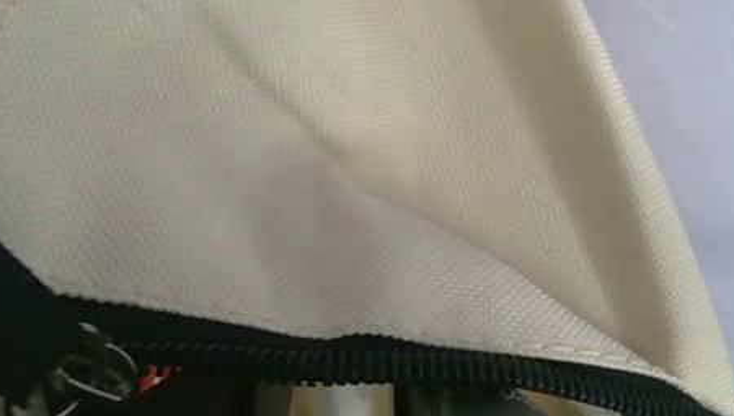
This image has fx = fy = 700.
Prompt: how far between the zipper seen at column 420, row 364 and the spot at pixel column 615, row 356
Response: Roughly 3.1 centimeters.

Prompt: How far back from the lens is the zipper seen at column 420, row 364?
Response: Roughly 10.0 centimeters.

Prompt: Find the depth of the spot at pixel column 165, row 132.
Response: Roughly 11.4 centimeters.

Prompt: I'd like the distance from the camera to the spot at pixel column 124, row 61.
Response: Roughly 11.7 centimeters.

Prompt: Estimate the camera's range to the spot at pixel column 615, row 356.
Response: Roughly 10.6 centimeters.

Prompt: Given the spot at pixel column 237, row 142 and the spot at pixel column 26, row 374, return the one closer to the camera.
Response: The spot at pixel column 26, row 374.

